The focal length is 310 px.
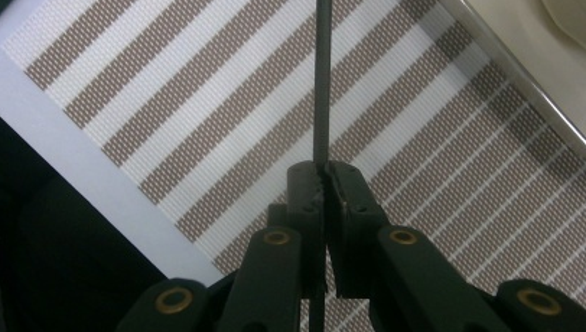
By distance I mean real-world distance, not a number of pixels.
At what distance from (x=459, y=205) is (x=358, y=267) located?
0.278ft

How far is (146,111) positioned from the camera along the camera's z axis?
133 millimetres

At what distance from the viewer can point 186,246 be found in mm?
135

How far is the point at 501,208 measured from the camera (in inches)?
5.43

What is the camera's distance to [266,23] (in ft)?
0.44

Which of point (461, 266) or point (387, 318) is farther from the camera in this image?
point (461, 266)

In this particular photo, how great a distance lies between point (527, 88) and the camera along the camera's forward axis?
0.12 meters

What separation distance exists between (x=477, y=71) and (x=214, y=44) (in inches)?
4.47

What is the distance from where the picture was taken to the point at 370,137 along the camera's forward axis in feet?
0.44

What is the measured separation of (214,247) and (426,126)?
0.11 metres

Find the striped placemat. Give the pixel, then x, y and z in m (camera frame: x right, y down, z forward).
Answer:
(204, 113), at (-0.038, -0.023, 0.134)

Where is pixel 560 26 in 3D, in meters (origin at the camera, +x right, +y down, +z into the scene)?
(0.112, -0.059, 0.131)

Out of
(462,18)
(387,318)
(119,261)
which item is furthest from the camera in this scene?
(119,261)

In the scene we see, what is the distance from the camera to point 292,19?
13.3 cm

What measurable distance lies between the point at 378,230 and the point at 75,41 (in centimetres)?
14.4

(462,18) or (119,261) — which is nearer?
(462,18)

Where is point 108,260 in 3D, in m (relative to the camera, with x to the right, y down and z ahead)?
(-0.141, 0.073, 0.239)

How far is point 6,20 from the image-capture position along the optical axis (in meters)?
0.13
